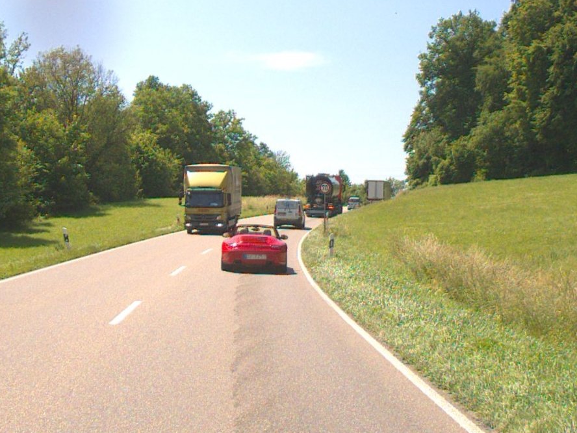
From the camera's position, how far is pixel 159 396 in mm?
9101

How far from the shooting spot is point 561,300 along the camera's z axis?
18287mm

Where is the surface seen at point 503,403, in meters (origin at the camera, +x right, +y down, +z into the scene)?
(1.71, 1.42, 8.46)

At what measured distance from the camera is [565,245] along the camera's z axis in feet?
149

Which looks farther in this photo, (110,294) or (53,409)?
(110,294)

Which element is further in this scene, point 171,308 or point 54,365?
point 171,308

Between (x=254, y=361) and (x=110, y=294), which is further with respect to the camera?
(x=110, y=294)

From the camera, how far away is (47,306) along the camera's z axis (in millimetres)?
17694

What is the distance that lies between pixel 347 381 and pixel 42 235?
221 feet

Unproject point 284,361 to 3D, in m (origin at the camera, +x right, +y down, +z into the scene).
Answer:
(-0.04, 1.51, 11.48)

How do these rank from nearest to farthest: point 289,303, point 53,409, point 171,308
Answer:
point 53,409 → point 171,308 → point 289,303

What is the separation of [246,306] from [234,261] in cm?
941

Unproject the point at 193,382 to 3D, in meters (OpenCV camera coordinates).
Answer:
(-0.90, 1.50, 9.87)

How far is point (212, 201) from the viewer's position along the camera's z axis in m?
60.1

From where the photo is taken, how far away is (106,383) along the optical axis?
385 inches

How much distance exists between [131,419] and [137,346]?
14.5 ft

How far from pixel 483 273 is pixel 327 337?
9571 mm

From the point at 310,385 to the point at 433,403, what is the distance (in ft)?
4.19

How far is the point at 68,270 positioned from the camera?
2764cm

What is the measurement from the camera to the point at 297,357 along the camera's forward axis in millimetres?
11958

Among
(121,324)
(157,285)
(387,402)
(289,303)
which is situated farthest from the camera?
(157,285)

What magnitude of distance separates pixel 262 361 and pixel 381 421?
11.3ft

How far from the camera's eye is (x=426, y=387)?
998 centimetres
